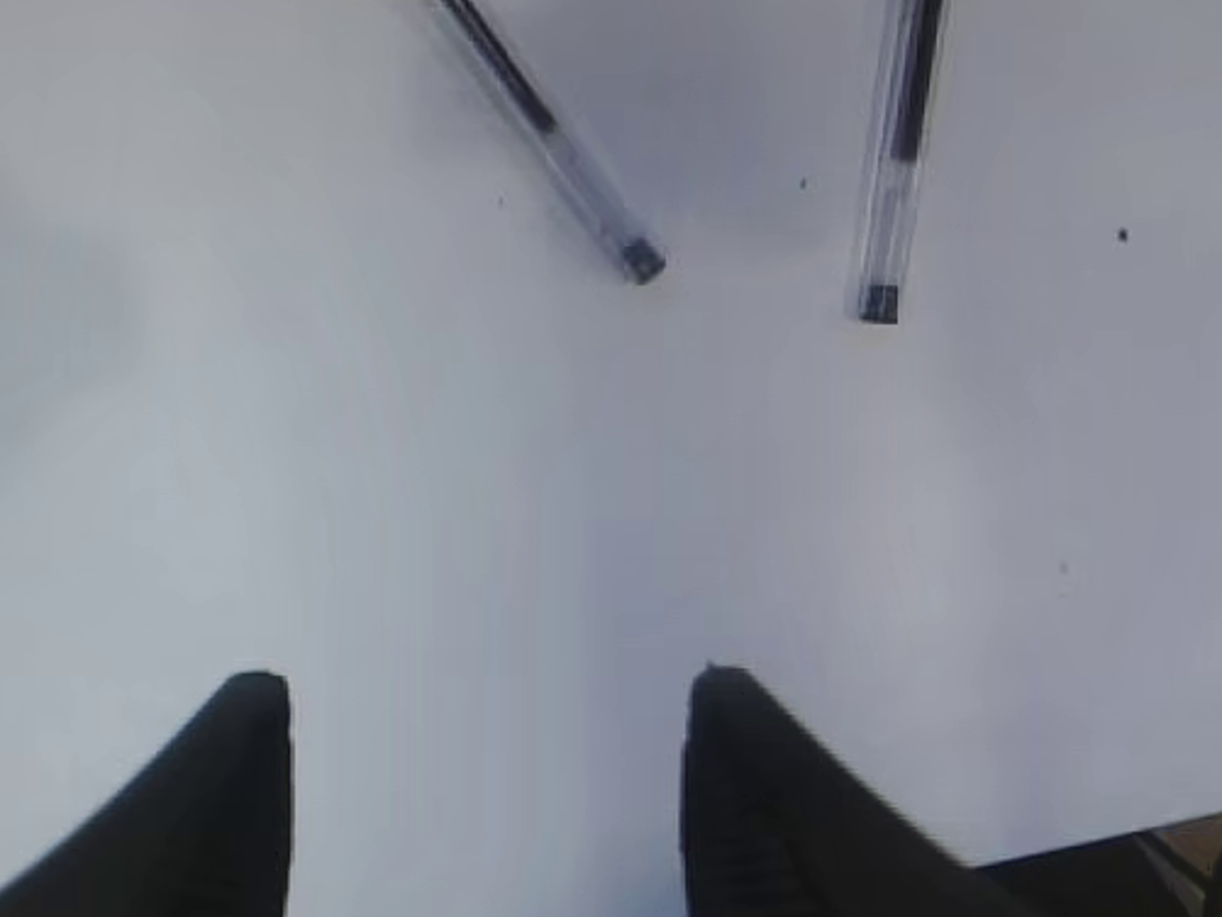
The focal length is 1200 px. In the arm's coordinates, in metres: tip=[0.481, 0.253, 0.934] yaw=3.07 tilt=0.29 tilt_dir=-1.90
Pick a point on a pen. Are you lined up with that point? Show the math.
Pen: pixel (569, 164)
Where the gripper would land: (428, 522)
Offset right in the picture ≈ 0.030 m
Offset up in the picture ≈ 0.081 m
Picture right, in the arm's axes = (cos(yaw), sin(yaw)) = (cos(3.07), sin(3.07)) = (-0.997, 0.072)
Picture up, in the arm's axes = (-sin(yaw), cos(yaw)) = (-0.072, -0.997)
Move = offset right × picture right + offset up × picture up = 0.030 × (-0.997, 0.072) + 0.081 × (-0.072, -0.997) = (-0.036, -0.079) m
New position = tip + move = (0.481, 0.253) + (-0.036, -0.079) = (0.445, 0.174) m
Length of the move = √((-0.036)² + (-0.079)²) = 0.087 m
Lined up (within 0.02 m)? 0.087 ≥ 0.02, so no
